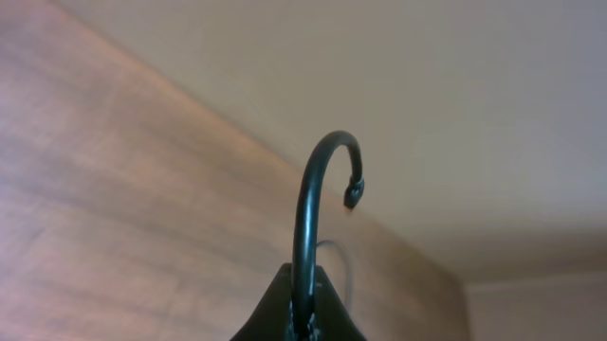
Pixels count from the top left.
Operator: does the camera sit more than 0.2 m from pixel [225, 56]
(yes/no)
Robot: yes
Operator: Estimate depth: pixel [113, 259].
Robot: 0.364 m
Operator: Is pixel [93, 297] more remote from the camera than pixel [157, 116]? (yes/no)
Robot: no
